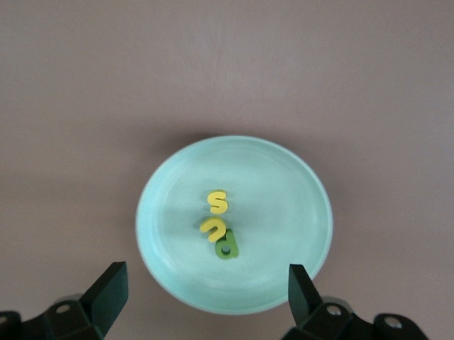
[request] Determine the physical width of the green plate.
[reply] 19.7 cm
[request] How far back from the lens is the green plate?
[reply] 29.1 cm
